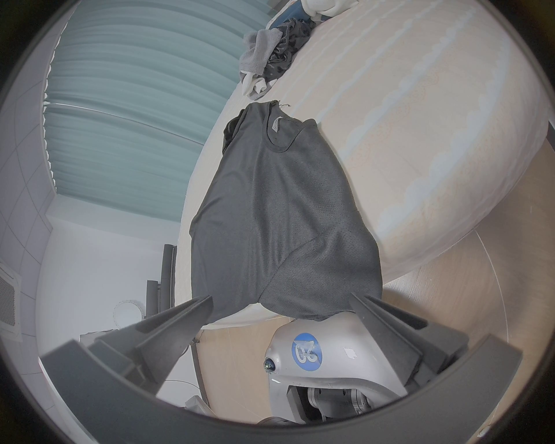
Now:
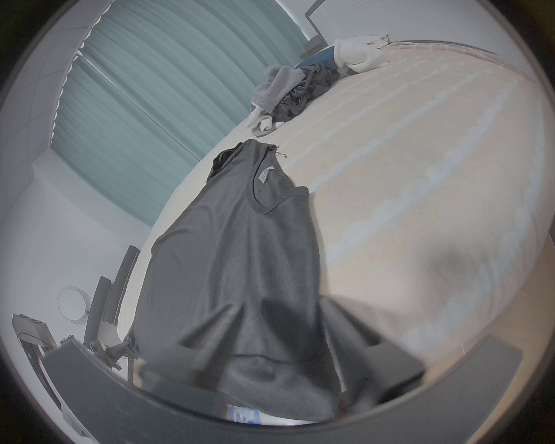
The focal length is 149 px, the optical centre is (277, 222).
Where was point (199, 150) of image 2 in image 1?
[199, 135]
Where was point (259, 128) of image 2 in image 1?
[256, 91]
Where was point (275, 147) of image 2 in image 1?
[277, 102]
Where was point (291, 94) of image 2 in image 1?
[276, 52]
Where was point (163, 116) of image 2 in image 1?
[155, 117]
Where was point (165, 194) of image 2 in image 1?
[182, 187]
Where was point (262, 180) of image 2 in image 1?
[275, 130]
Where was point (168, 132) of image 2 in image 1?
[164, 129]
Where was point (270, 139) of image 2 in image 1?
[270, 97]
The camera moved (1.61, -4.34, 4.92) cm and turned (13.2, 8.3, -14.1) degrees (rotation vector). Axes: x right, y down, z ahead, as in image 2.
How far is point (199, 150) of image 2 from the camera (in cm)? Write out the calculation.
In image 1: (199, 135)
Lens distortion: too large to triangulate
Estimated depth ≈ 146.7 cm
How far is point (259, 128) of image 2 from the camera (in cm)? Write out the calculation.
In image 1: (256, 91)
Lens distortion: too large to triangulate
Estimated depth ≈ 38.5 cm
